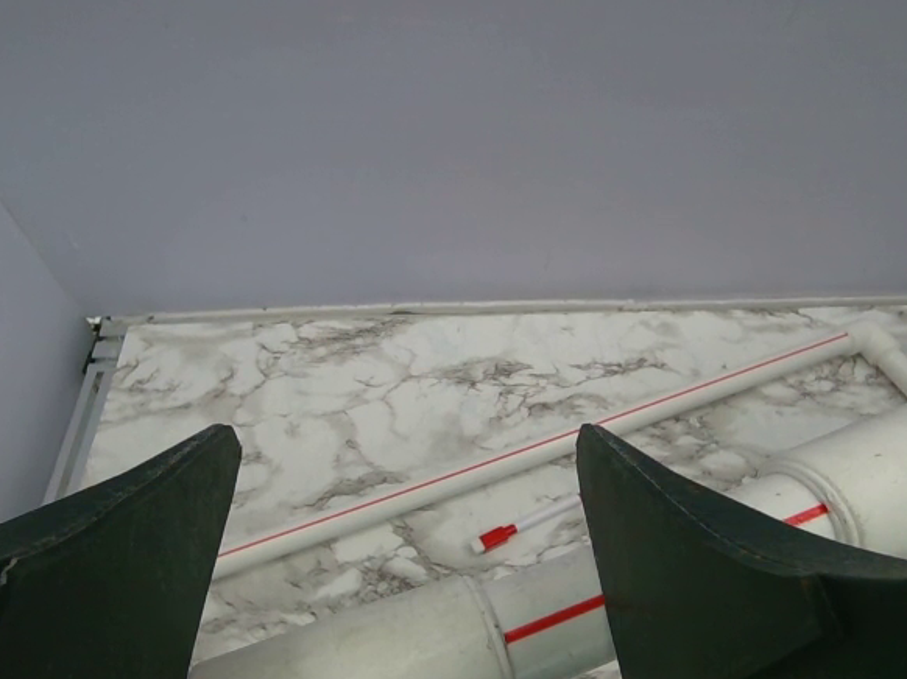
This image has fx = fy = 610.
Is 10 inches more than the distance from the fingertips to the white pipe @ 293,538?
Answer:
No
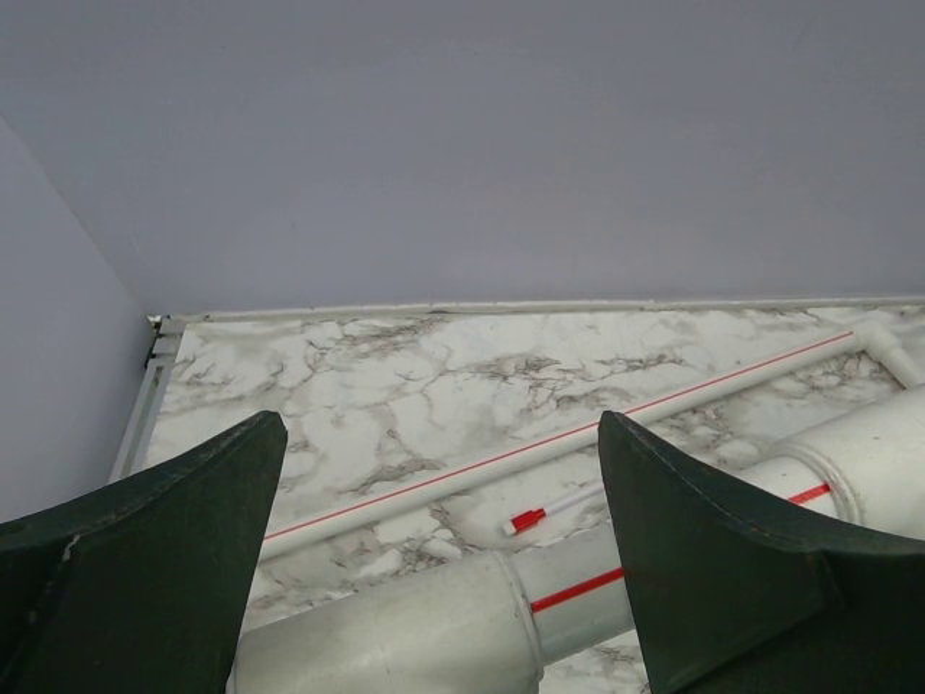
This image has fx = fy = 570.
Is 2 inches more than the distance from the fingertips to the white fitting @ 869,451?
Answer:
No
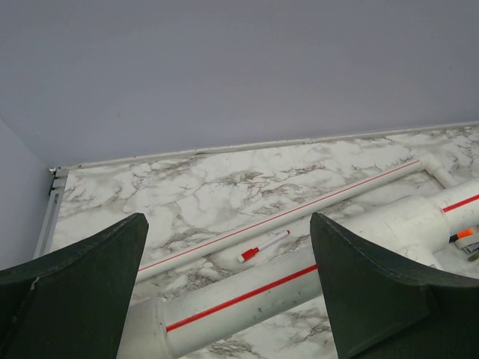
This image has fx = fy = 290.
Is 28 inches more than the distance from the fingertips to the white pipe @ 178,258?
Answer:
Yes
